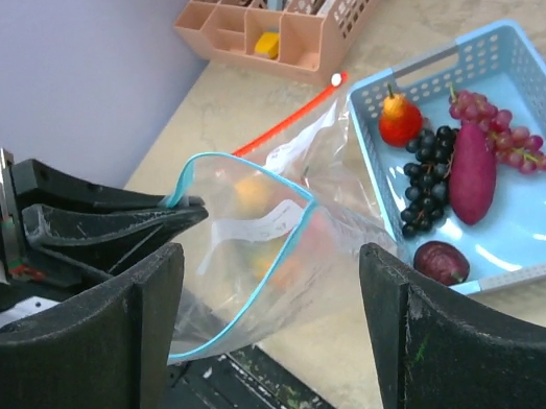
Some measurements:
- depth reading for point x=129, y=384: 9.4 centimetres.
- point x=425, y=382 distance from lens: 8.5 centimetres.
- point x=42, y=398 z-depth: 6.0 centimetres.
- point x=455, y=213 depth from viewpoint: 47.5 centimetres.
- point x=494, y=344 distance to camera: 5.9 centimetres.
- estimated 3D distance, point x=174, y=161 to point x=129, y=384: 69.1 centimetres.
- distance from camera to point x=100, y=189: 25.6 centimetres.
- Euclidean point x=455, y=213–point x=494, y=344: 45.4 centimetres.
